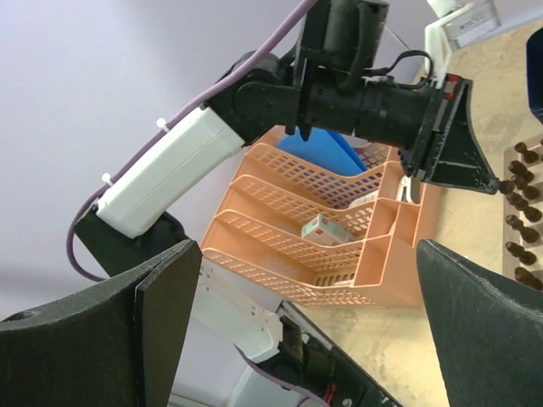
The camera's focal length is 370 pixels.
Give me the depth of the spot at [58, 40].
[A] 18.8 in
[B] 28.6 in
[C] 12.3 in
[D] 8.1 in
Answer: B
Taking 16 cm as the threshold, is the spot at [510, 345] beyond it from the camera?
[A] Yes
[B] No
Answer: B
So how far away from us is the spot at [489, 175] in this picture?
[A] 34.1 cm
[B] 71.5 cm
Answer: A
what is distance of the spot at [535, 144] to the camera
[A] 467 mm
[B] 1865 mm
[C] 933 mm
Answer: A
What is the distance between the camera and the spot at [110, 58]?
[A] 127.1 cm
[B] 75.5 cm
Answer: B
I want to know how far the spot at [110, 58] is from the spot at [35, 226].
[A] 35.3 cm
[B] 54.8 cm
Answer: A
